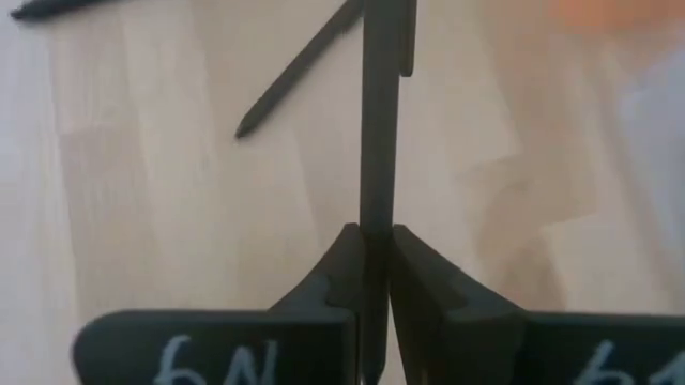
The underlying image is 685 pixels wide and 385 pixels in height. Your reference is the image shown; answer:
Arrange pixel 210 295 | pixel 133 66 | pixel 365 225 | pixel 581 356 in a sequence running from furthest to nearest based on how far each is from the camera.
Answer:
pixel 133 66, pixel 210 295, pixel 365 225, pixel 581 356

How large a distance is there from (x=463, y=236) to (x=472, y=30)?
0.148 metres

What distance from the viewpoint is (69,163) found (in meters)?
0.212

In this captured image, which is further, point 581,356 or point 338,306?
point 338,306

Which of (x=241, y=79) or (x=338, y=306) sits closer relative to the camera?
(x=338, y=306)

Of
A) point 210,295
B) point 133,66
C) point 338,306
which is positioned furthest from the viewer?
point 133,66

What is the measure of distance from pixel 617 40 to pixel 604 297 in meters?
0.187

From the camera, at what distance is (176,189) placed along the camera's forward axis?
21.3 cm

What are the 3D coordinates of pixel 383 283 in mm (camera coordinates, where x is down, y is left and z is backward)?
(26, -12, -99)

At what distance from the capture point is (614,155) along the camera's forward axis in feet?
0.783

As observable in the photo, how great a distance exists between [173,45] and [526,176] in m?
0.251

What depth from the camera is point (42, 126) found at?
215 millimetres

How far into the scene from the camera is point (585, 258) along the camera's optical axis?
22.4cm

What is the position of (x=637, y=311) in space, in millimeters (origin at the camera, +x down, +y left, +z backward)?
(76, -191, -220)

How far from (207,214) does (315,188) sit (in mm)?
68

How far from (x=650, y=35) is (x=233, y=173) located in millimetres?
318

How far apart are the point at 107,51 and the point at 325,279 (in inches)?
9.53

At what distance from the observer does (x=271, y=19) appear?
0.780 ft

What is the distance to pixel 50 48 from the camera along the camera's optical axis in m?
0.224

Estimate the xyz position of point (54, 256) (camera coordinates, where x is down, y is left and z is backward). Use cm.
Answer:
(3.7, 16.8, -20.2)

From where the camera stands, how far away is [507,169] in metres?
0.231

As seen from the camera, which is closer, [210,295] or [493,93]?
[210,295]

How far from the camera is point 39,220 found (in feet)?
0.672
